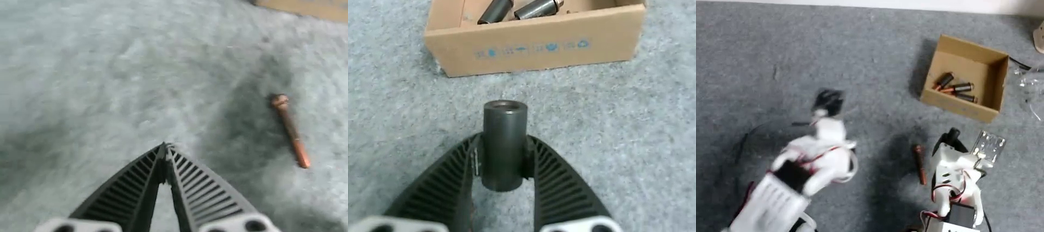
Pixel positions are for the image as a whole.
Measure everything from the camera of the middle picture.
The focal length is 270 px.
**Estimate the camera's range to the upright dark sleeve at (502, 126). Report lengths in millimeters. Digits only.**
108

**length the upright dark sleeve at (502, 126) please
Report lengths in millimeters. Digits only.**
37

